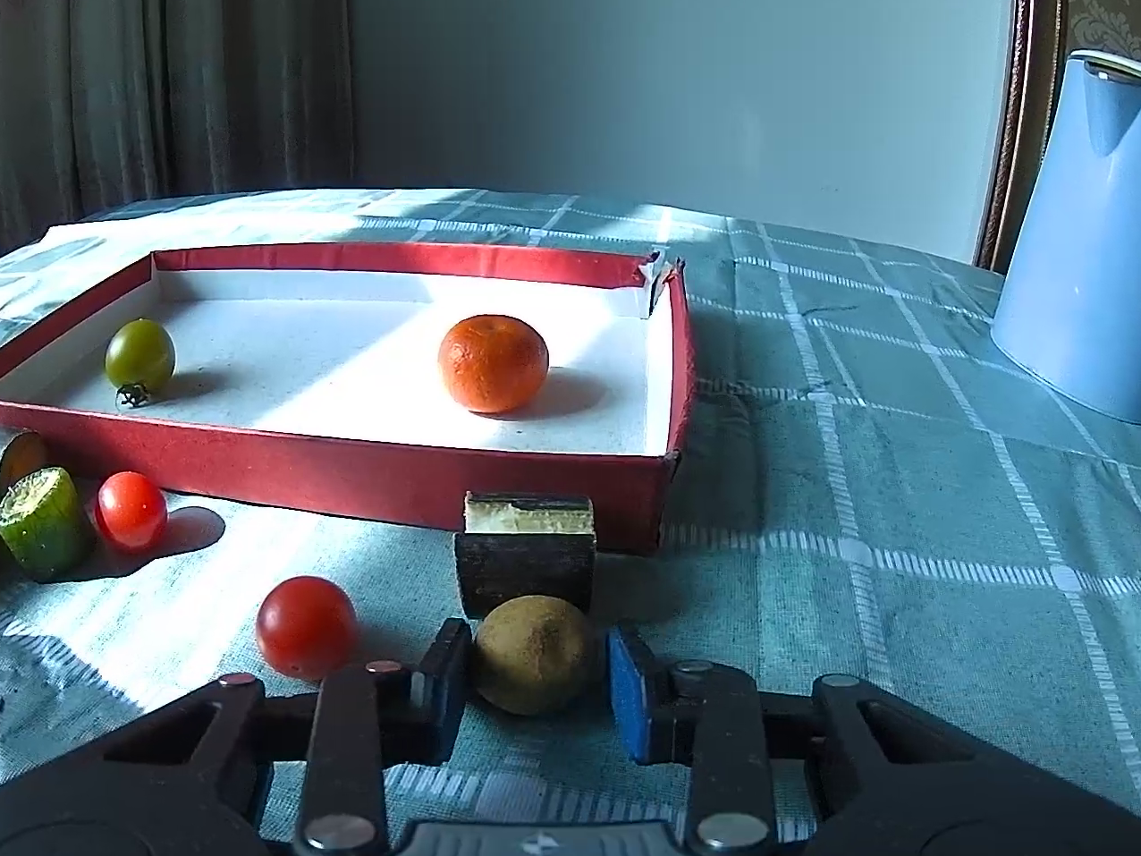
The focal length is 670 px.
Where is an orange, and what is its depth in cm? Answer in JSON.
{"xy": [494, 362], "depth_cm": 25.0}
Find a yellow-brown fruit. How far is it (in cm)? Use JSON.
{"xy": [535, 653], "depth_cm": 13.0}
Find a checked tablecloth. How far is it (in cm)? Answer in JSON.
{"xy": [946, 505], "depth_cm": 22.4}
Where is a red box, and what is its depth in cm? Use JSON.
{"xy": [365, 469], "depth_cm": 19.6}
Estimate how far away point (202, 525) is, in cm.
20.7
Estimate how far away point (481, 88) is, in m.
1.092
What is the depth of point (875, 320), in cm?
38.6
